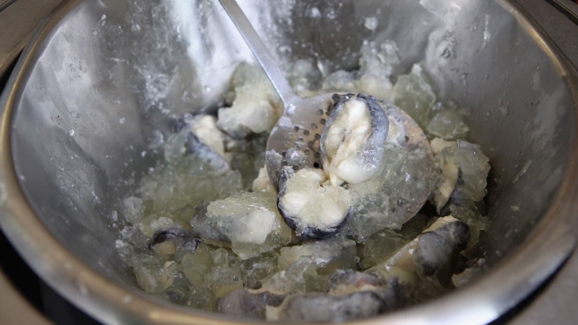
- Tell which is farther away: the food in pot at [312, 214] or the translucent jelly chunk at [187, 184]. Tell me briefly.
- The translucent jelly chunk is more distant.
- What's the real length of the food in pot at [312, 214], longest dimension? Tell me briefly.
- Around 24.1 cm, longest side.
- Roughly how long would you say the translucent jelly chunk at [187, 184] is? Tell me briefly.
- Looks like 7.3 cm.
